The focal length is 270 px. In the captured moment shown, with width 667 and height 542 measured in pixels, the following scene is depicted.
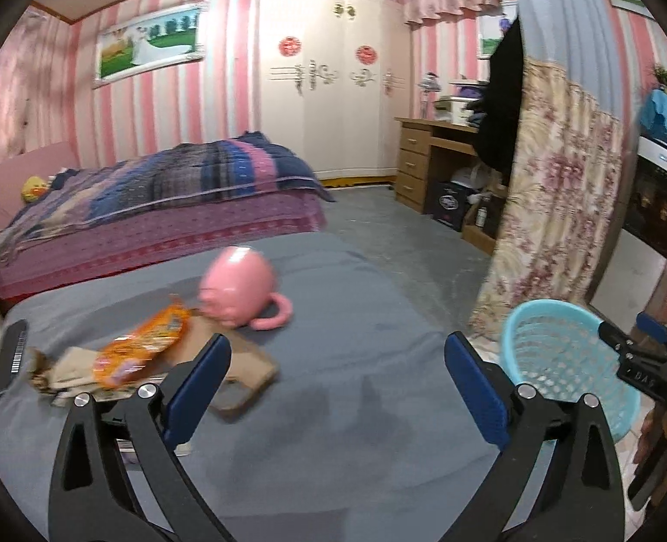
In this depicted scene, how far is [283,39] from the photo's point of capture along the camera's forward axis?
1634 mm

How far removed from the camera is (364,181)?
2644 mm

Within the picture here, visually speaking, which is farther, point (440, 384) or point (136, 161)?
point (136, 161)

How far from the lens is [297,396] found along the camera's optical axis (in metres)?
0.217

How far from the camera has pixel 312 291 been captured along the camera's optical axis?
1.118ft

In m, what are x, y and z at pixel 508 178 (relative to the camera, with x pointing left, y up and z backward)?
(-0.856, 0.446, -1.049)

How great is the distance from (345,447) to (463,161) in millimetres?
2088

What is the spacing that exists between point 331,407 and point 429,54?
118.10 inches

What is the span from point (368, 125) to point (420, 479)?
8.998 feet

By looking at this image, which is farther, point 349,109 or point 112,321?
point 349,109

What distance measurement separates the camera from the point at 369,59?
197.8cm

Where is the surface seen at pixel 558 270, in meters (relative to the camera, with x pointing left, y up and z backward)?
(-0.850, -0.008, -0.745)

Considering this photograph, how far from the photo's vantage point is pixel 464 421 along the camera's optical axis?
0.187 meters

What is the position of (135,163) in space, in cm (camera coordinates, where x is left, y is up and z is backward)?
(155.6, 82.5, -154.1)

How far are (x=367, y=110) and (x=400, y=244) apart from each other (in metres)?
1.574

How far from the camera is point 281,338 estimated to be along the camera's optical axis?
0.276 meters

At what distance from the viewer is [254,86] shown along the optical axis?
2254 mm

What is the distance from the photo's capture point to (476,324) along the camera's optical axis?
84.5cm

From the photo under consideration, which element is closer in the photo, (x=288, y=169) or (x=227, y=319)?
(x=227, y=319)

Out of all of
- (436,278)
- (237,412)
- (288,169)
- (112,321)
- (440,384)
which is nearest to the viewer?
(237,412)

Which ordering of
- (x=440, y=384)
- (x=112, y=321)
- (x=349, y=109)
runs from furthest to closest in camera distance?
(x=349, y=109) > (x=112, y=321) > (x=440, y=384)

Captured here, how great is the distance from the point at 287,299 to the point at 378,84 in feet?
8.763

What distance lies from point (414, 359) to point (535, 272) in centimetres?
76.9
